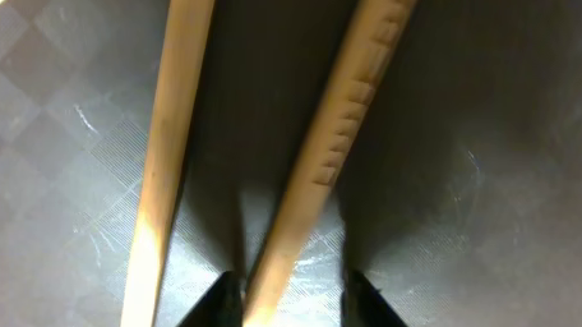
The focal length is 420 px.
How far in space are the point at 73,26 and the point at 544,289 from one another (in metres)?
0.123

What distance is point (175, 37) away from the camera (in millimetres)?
80

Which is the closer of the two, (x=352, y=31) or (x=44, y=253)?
(x=352, y=31)

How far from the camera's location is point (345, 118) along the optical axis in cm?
8.6

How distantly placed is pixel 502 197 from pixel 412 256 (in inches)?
0.95

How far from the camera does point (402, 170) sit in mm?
91

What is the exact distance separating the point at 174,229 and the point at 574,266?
96 mm

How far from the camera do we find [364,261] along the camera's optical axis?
0.328ft

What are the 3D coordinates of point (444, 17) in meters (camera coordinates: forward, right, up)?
(0.080, 0.030, 0.028)

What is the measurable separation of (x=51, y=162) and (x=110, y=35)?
0.108ft

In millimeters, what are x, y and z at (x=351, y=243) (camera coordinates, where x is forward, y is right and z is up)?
(98, 14, -19)

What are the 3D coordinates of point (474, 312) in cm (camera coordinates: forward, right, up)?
(10.5, 4.6, -3.7)

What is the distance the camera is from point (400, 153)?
0.090 metres

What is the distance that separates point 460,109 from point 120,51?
71 millimetres

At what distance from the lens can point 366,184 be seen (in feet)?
0.304

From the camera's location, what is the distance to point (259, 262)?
0.328 feet

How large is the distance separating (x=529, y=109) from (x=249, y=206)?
63 millimetres

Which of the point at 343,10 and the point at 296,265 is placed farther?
the point at 296,265

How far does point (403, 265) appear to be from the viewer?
0.100 meters

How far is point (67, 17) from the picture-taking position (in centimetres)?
8.1
